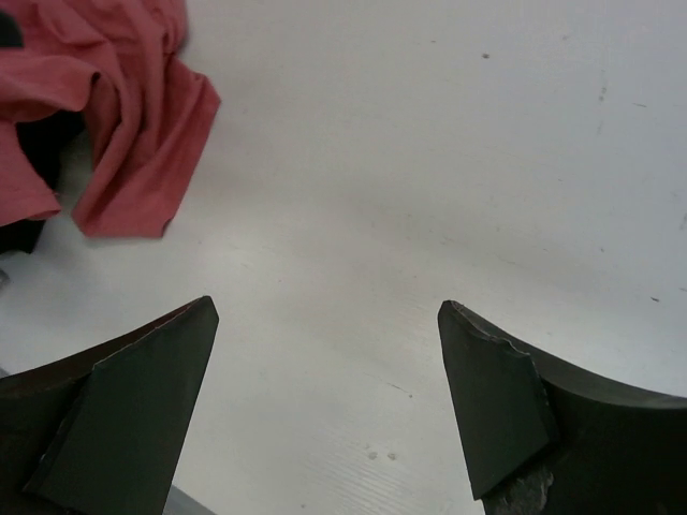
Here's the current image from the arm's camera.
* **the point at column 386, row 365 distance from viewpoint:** 34.7 centimetres
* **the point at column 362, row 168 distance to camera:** 40.4 centimetres
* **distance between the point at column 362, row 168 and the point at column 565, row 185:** 17.9 centimetres
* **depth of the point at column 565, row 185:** 35.7 centimetres
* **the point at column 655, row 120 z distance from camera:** 35.7 centimetres
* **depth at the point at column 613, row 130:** 36.2 centimetres
